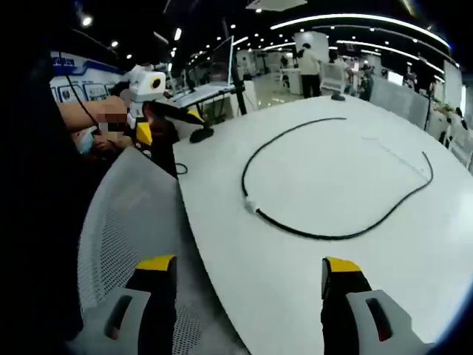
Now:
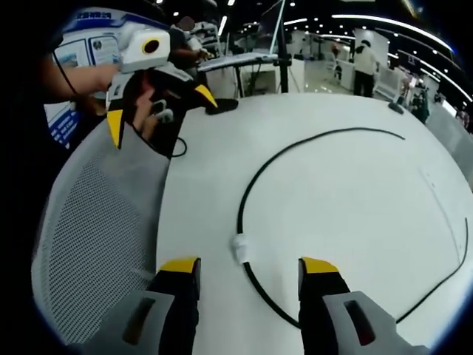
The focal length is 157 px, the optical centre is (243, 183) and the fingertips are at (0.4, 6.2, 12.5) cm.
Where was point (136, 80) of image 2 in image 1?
[143, 109]
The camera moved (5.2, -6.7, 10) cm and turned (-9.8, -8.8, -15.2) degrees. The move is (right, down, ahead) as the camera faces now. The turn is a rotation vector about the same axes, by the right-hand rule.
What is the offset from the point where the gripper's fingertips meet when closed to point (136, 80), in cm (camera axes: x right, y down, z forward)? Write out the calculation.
Match in image 1: (143, 109)
Lens distortion: too large to triangulate
Depth ≈ 15.3 cm
Right of the camera ≈ -15.8 cm
Down from the camera ≈ -15.2 cm
Offset = (right, down, depth) - fingertips = (-15.8, -15.2, 15.3) - (0.4, 6.2, 12.5) = (-16.2, -21.4, 2.8) cm
Would closing now pinch that exact spot? no
